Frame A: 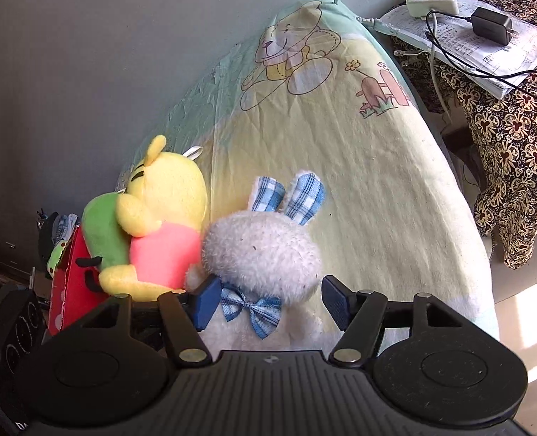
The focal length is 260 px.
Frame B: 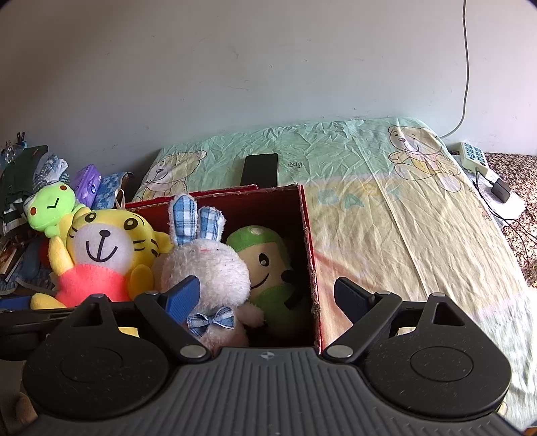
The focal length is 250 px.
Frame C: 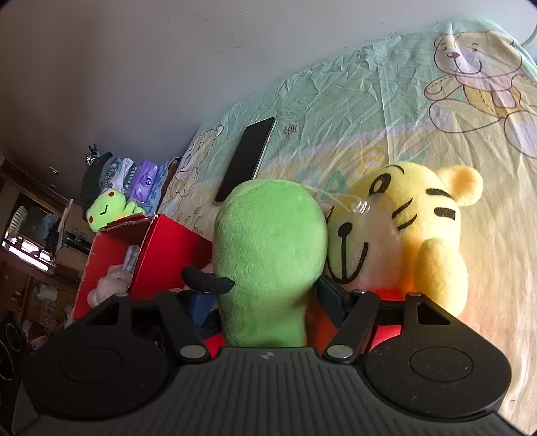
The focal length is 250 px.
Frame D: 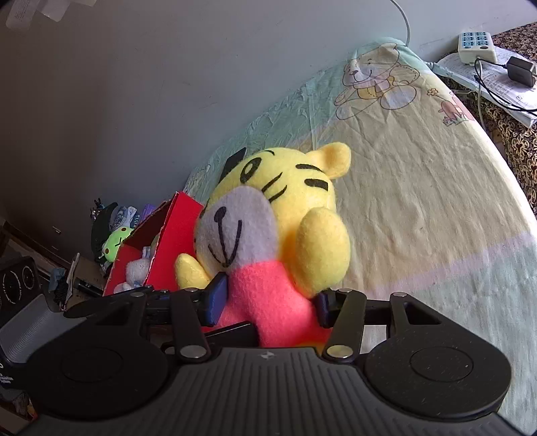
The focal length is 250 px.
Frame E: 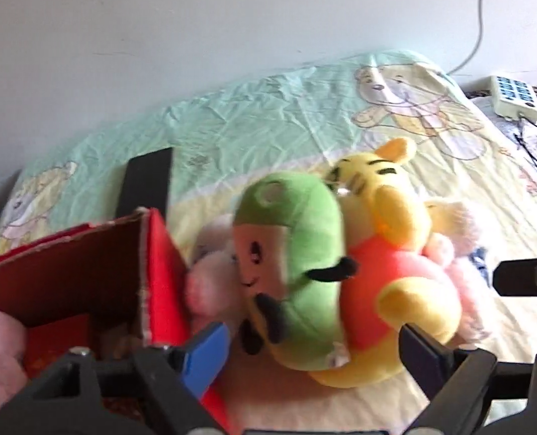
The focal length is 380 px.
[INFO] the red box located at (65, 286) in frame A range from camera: 26.2cm
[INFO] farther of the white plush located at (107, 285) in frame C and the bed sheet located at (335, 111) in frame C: the bed sheet
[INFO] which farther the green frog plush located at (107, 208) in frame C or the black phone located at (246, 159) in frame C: the green frog plush
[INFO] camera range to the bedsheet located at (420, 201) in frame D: 22.2cm
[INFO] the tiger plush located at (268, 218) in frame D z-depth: 12.0cm
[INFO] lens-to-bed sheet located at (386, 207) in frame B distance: 40.3cm
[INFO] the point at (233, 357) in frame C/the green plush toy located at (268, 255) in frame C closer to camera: the point at (233, 357) in frame C
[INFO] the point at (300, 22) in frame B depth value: 43.4cm
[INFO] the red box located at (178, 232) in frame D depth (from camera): 33.6cm
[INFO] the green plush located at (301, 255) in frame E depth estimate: 21.2cm
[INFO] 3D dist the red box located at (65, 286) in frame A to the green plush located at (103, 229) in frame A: 12.7cm
